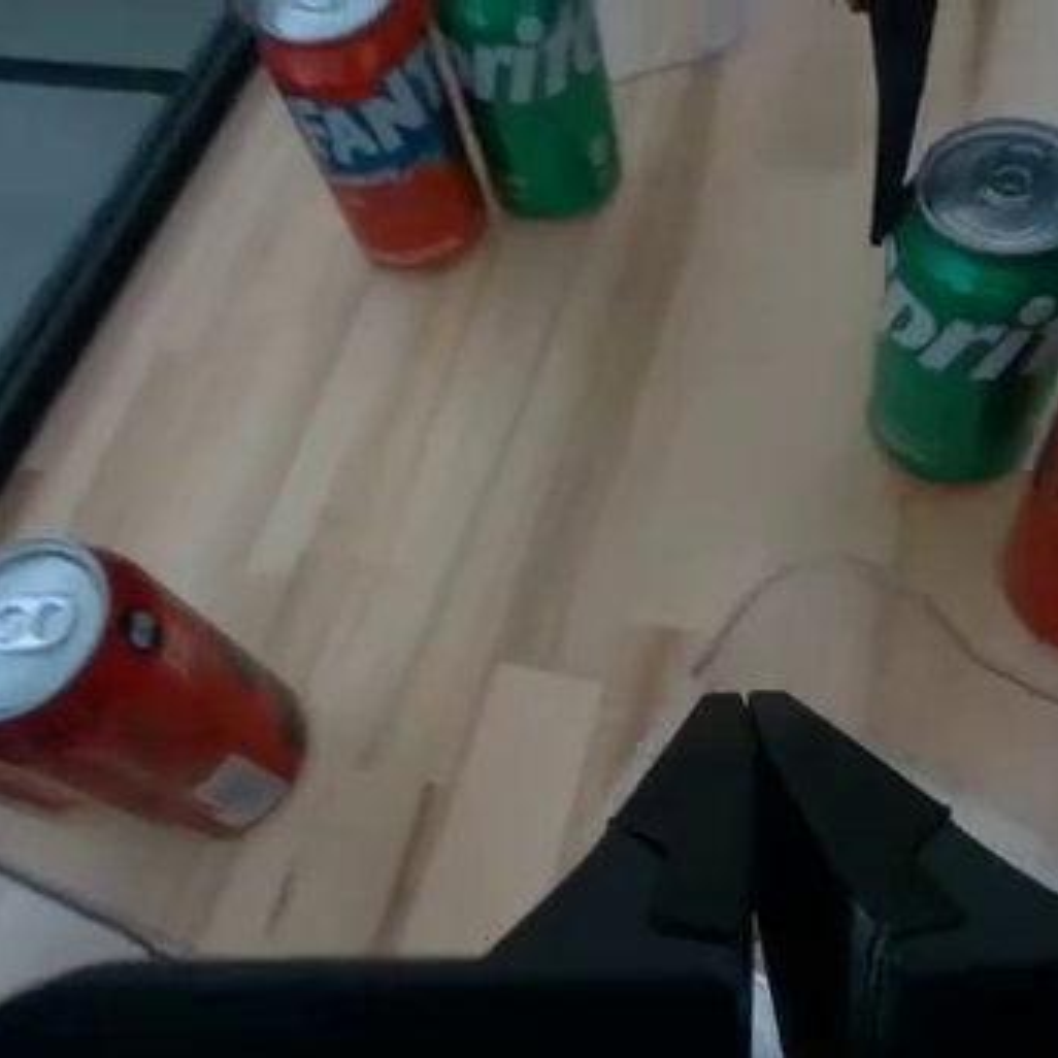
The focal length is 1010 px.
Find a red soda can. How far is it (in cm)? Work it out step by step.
Position in the image: (97, 685)
Edges: (73, 786), (158, 583)
Size in the image = √((158 − 73)² + (786 − 583)²) = 220 px
Physical size ≈ 6.2 cm
Distance = focal length × physical size / size in the image = 1010 × 6.2 / 220 = 28.5 cm
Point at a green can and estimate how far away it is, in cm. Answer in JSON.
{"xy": [997, 236], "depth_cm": 28.4}
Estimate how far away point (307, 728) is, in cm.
37.6
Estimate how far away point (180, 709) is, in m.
0.293
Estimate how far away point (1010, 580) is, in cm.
35.4
